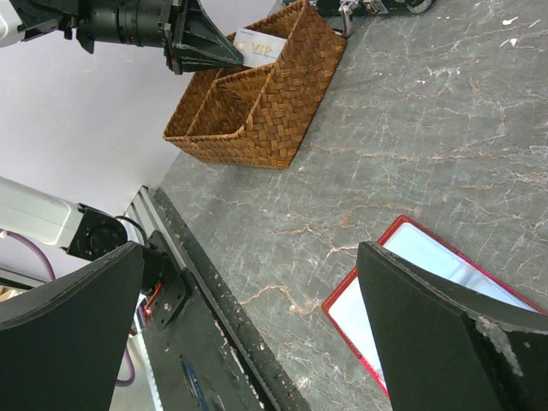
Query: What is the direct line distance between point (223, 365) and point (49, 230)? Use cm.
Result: 26.1
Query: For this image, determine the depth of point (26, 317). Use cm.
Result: 7.3
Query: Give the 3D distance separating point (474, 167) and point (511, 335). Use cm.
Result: 24.8
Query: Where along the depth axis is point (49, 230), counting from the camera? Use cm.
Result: 42.7
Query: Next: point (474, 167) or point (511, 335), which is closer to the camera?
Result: point (511, 335)
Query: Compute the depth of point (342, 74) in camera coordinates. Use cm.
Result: 45.2
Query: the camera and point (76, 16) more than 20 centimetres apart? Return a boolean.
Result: true
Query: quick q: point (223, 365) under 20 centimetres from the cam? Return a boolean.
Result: false
